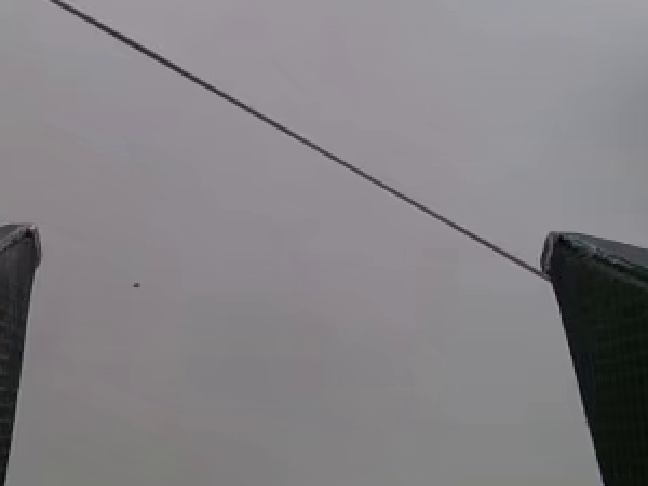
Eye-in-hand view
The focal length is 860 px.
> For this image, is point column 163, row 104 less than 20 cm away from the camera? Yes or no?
no
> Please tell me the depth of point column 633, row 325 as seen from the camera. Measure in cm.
8.9
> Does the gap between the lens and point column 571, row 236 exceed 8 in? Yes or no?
no
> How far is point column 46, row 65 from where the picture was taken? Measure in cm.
28.1
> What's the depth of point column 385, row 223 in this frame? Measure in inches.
11.5
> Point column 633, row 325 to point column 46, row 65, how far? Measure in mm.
238
